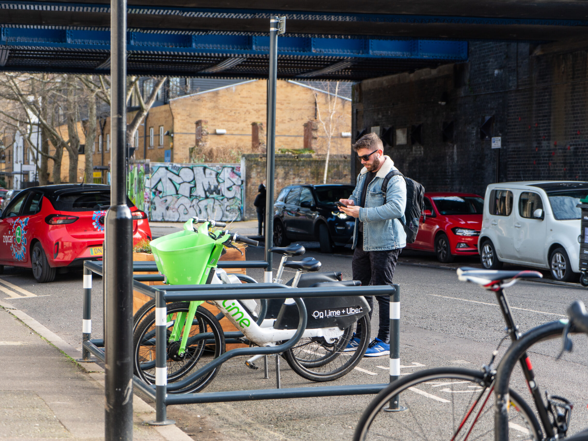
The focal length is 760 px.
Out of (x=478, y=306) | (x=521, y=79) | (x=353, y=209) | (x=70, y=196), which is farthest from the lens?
(x=521, y=79)

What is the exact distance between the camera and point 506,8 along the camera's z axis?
15.2 meters

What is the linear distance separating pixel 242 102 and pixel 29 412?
141ft

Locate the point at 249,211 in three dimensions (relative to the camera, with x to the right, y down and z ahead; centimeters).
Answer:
(-218, -47, 3760)

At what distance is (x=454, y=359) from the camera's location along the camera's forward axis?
6.75 metres

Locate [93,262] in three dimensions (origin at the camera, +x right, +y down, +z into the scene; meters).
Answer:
(-1.64, 0.35, 6.23)

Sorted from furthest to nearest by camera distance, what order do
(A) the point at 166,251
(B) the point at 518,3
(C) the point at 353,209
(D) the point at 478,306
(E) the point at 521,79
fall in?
1. (E) the point at 521,79
2. (B) the point at 518,3
3. (D) the point at 478,306
4. (C) the point at 353,209
5. (A) the point at 166,251

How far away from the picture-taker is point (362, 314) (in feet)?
19.6

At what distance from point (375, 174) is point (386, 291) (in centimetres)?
217

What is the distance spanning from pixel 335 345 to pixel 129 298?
2.41 meters

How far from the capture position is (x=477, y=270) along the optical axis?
3.10 metres

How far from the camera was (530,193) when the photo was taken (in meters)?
13.9

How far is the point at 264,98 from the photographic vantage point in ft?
156

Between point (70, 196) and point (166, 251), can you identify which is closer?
point (166, 251)

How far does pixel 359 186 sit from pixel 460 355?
180 cm

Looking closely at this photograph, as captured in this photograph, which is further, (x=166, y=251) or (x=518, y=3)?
(x=518, y=3)

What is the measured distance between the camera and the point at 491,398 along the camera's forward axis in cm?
303

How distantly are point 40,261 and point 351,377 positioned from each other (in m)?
7.63

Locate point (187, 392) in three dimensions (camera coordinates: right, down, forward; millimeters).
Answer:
(-750, 1209, 5348)

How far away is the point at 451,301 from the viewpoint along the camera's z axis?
34.2ft

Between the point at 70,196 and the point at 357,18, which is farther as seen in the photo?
the point at 357,18

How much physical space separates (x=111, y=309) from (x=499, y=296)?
2071 mm

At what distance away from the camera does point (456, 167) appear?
850 inches
